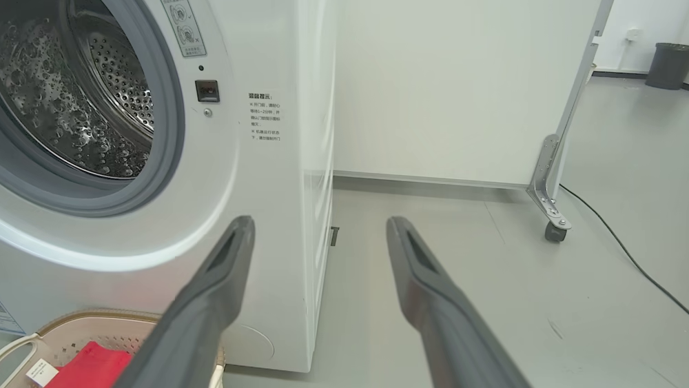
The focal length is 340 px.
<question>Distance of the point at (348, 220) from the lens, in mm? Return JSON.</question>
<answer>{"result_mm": 947}</answer>
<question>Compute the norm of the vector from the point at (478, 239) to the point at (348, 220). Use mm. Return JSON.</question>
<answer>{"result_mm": 338}</answer>
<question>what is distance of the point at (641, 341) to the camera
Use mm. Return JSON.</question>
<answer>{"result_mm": 626}</answer>
